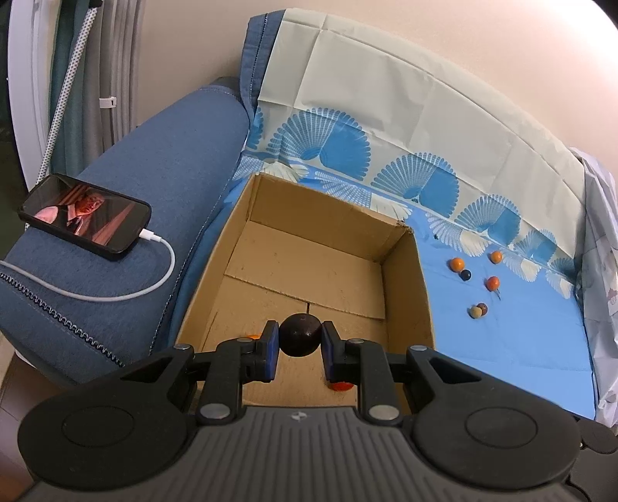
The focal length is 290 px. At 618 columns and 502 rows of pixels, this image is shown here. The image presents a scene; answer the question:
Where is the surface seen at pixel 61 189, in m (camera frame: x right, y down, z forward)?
(-0.268, -0.078, 0.231)

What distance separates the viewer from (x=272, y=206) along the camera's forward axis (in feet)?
1.549

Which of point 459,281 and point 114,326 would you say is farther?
point 459,281

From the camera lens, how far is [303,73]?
1.845ft

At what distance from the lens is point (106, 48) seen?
42.7 cm

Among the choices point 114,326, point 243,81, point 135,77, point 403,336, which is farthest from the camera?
point 135,77

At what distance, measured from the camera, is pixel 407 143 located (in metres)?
0.657

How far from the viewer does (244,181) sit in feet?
2.048

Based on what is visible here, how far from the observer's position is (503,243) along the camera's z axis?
0.802 metres

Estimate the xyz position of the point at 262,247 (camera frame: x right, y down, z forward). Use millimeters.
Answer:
(-64, -18, 466)

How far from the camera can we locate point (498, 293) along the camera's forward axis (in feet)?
2.058

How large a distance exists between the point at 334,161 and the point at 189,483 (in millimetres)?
726

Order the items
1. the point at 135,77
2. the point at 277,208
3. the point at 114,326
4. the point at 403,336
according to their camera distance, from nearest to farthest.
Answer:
the point at 114,326 → the point at 403,336 → the point at 277,208 → the point at 135,77

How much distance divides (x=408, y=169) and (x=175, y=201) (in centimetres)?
59.7

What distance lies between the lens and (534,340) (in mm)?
547

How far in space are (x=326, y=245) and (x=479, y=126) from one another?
0.559 meters

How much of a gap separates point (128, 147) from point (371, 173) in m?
0.573

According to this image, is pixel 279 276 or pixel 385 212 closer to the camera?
pixel 279 276

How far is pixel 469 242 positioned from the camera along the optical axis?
2.403 feet

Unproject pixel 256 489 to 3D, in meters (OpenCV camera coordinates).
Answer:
(-0.008, 0.040, 0.037)

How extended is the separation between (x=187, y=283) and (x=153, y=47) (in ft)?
2.708

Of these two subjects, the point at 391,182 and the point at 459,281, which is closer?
the point at 459,281

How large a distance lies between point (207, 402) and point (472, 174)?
2.807 ft
